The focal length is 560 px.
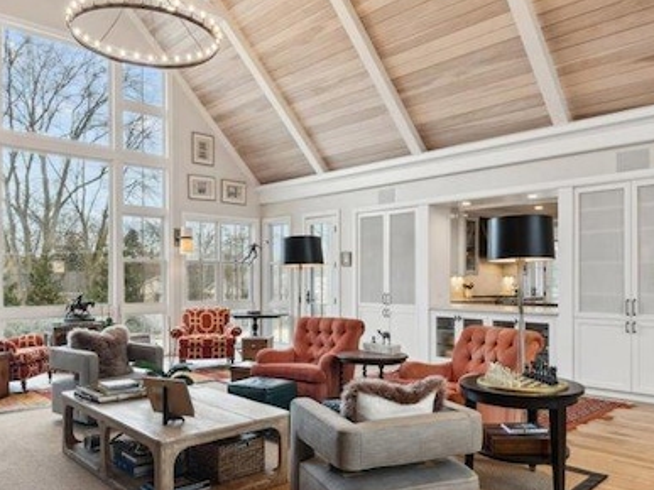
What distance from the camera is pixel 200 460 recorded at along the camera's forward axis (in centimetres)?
352

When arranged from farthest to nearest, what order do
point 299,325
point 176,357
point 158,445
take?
1. point 176,357
2. point 299,325
3. point 158,445

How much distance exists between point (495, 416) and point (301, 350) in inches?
89.0

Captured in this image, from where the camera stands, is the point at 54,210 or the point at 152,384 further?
the point at 54,210

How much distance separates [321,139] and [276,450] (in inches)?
219

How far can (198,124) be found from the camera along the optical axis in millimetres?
9866

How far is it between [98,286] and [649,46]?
7.77m

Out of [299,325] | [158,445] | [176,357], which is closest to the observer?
[158,445]

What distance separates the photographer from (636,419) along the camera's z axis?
16.3 ft

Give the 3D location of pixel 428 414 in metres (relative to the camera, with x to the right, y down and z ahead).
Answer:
(0.50, 0.83, 2.67)

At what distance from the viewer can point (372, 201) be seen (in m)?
8.64

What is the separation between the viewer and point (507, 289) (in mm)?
9784

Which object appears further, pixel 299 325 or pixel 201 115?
pixel 201 115

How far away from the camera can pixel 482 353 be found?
14.7 ft

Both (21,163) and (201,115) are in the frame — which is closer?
(21,163)

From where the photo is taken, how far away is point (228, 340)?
27.2 ft

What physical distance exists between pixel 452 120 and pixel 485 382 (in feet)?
14.9

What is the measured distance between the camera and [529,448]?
338 cm

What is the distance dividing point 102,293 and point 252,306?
285 centimetres

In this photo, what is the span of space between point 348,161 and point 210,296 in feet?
11.5

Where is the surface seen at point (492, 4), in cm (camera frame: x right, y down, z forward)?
(169, -243, 575)

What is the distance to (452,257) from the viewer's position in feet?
27.1

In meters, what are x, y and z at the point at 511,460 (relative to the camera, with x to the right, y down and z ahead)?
(1.16, 1.36, 3.39)
